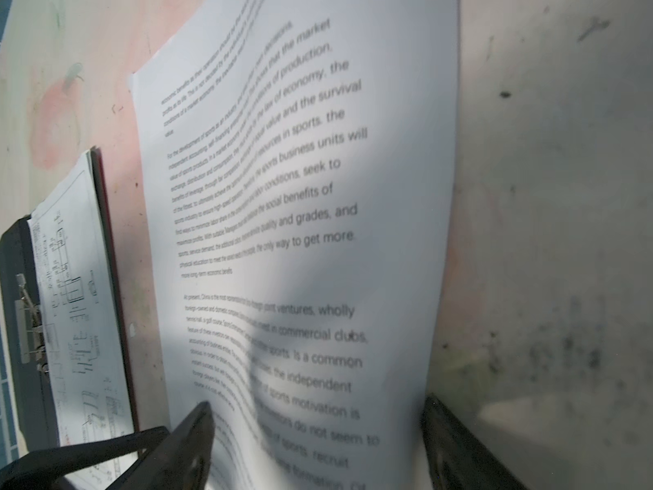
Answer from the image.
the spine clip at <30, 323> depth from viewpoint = 32.2 centimetres.
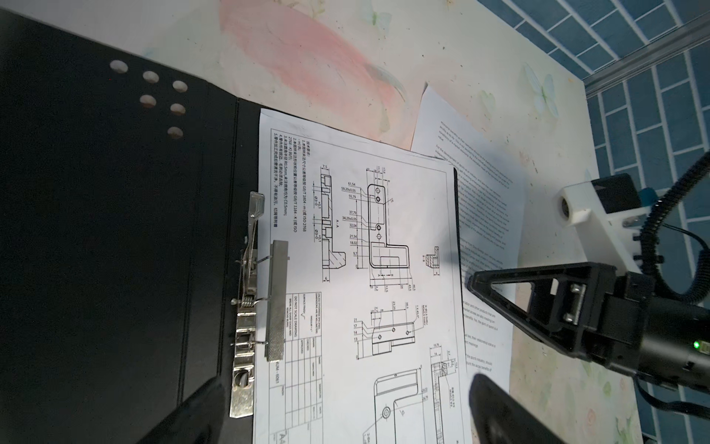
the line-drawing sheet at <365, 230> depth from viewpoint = 22.0 centimetres.
